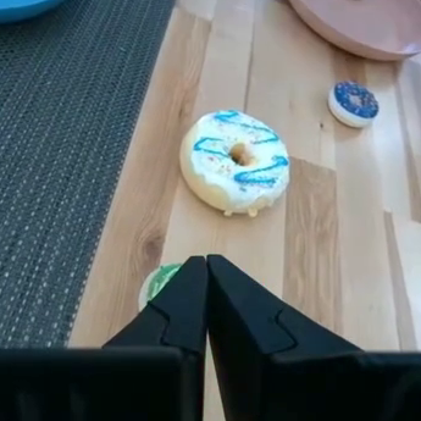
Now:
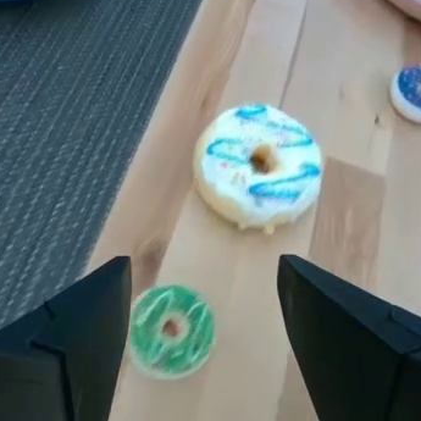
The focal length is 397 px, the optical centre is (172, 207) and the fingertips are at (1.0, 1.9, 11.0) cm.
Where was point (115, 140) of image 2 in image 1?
[106, 145]
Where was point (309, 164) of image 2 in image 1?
[279, 156]
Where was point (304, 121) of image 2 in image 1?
[268, 124]
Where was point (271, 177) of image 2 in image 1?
[250, 168]
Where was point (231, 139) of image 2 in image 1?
[213, 138]
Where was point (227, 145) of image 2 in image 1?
[211, 142]
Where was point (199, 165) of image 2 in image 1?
[188, 161]
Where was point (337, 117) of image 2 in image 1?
[290, 124]
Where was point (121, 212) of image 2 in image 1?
[120, 207]
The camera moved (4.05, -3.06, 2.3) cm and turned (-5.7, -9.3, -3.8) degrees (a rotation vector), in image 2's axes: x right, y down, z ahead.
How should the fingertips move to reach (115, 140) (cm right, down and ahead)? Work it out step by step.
In image 1: (106, 145)
Lens distortion: small
Corrected for the turn = (106, 145) rotated by (5.7, 9.3, 3.8) degrees = (176, 103)
Disparity in x = 176 - 115 = 61 px
Pixels from centre = 176 - 172 = 4 px
Depth = (focal length * move right - pixels from centre * move ahead) / disparity = (397 * 4.05 - 4 * 2.3) / 61 = (1607.85 - 9.2) / 61 = 1598.65 / 61 = 26.2 cm
Right of the camera = (x - centre x) * depth / focal length = (115 - 172) * 26.2 / 397 = -3.8 cm
Down from the camera = (y - centre y) * depth / focal length = (140 - 207) * 26.2 / 397 = -4.4 cm
Offset = (right, down, depth) - fingertips = (-3.8, -4.4, 26.2) - (1.0, 1.9, 11.0) = (-4.8, -6.3, 15.2) cm
Between the fingers? no
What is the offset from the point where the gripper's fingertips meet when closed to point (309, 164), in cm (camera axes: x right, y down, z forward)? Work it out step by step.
In image 1: (279, 156)
Lens distortion: small
Corrected for the turn = (279, 156) rotated by (5.7, 9.3, 3.8) degrees = (359, 121)
Disparity in x = 359 - 309 = 50 px
Pixels from centre = 359 - 172 = 187 px
Depth = (focal length * move right - pixels from centre * move ahead) / disparity = (397 * 4.05 - 187 * 2.3) / 50 = (1607.85 - 430.1) / 50 = 1177.75 / 50 = 23.6 cm
Right of the camera = (x - centre x) * depth / focal length = (309 - 172) * 23.6 / 397 = 8.1 cm
Down from the camera = (y - centre y) * depth / focal length = (164 - 207) * 23.6 / 397 = -2.6 cm
Offset = (right, down, depth) - fingertips = (8.1, -2.6, 23.6) - (1.0, 1.9, 11.0) = (7.1, -4.5, 12.6) cm
Between the fingers? no
